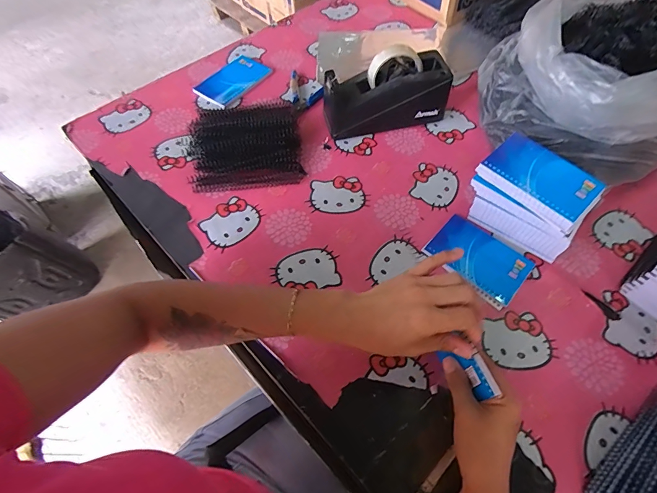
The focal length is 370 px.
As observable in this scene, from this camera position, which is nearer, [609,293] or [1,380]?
[1,380]

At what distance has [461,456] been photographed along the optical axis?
33.5 centimetres

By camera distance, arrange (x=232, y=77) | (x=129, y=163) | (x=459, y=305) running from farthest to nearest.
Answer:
(x=232, y=77)
(x=129, y=163)
(x=459, y=305)

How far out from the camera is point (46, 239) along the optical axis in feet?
4.263

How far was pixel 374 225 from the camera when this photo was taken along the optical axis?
21.35 inches

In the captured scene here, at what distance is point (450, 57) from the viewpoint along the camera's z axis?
0.824m

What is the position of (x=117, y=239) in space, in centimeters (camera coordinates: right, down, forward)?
(-91.0, -3.2, 169.9)

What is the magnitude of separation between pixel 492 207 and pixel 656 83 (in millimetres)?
236

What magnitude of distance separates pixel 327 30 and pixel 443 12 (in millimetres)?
256

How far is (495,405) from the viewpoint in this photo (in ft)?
1.121

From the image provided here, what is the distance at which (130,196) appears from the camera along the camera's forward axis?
598mm

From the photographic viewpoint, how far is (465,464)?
1.082 ft

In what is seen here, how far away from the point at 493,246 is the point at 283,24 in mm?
688

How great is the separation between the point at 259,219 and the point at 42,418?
13.11 inches

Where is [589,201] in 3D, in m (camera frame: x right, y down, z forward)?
(0.312, -0.054, 0.415)

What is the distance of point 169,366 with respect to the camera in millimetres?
1379

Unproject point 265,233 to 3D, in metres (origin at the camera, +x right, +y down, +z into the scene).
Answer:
(-0.088, -0.019, 0.544)

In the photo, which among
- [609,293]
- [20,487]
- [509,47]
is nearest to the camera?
[20,487]

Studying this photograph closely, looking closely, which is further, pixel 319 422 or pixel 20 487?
pixel 319 422

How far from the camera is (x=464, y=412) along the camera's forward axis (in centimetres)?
35.1

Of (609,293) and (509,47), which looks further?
(509,47)

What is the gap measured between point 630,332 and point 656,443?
6.02 inches

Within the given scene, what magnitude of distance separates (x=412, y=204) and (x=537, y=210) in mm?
180
